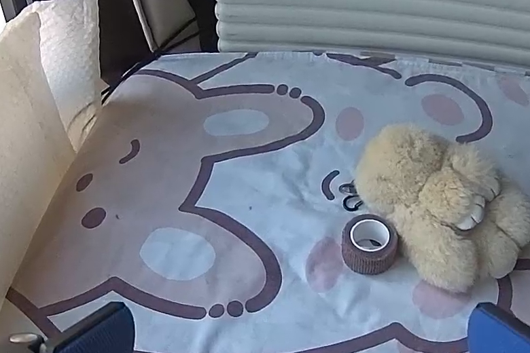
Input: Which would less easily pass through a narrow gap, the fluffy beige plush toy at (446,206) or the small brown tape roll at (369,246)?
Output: the fluffy beige plush toy
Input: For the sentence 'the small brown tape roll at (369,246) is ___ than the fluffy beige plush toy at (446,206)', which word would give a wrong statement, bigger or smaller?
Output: bigger
